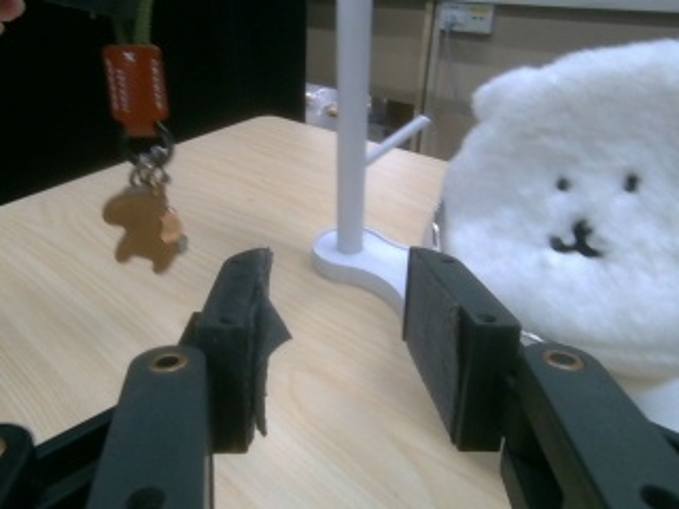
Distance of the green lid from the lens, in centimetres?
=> Not in the image
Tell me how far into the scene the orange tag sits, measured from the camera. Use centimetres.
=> 20.0
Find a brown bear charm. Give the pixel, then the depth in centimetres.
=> <143, 225>, 22.2 cm
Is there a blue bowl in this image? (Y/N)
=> N
